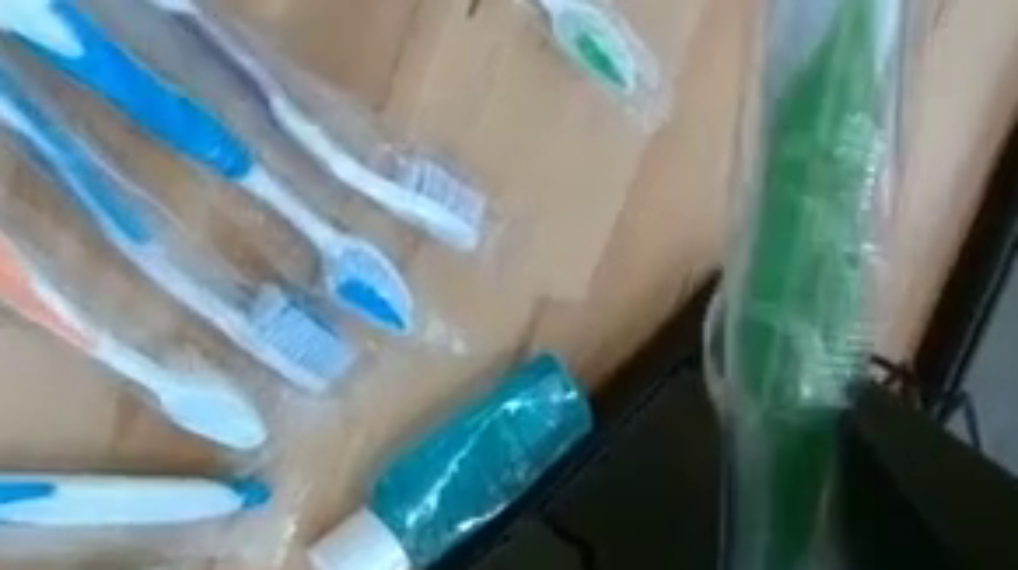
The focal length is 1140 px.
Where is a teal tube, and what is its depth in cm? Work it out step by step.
Position in the image: (463, 473)
Opposite edges: (414, 434), (482, 523)
Apparent size = sqrt((482 - 414)^2 + (523 - 434)^2) = 112 px
Physical size ≈ 3.4 cm
Depth = focal length * physical size / apparent size = 1140 * 3.4 / 112 = 34.6 cm
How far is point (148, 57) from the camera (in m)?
0.233
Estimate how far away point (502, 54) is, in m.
0.307
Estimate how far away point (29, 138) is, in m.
0.224
